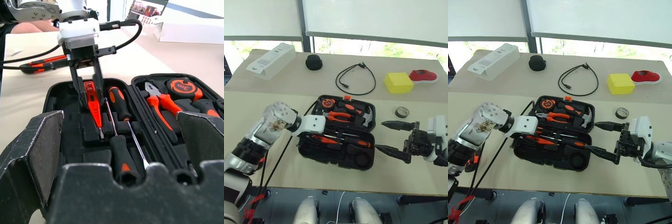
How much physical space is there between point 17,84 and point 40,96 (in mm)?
73

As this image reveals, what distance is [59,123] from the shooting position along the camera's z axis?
97 millimetres

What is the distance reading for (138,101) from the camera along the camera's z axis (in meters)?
0.302

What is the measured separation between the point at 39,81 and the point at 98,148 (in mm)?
224

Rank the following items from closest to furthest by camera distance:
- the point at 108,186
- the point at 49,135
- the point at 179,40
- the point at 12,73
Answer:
the point at 108,186 < the point at 49,135 < the point at 12,73 < the point at 179,40

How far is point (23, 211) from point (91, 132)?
0.187 meters

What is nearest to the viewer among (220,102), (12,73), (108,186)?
(108,186)

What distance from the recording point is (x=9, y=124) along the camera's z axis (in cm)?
28.2

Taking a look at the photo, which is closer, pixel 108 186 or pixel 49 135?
pixel 108 186

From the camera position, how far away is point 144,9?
1054 mm

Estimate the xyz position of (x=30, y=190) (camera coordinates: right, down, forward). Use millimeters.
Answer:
(-28, 27, 63)

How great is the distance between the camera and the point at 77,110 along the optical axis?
0.994ft

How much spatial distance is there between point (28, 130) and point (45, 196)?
0.084 ft

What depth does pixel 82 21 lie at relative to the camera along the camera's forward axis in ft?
0.801

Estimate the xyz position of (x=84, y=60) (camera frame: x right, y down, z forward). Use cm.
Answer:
(-4.1, -7.7, 27.3)

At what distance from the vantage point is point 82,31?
0.761 ft

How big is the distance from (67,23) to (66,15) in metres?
0.033

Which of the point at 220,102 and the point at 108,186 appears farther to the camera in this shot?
the point at 220,102

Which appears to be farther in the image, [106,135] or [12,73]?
[12,73]

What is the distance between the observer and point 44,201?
2.63 inches

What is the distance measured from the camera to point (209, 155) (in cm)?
7.3

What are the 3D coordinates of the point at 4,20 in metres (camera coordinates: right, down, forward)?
(-0.176, -0.150, 0.295)

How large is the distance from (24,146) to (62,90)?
27.7 cm
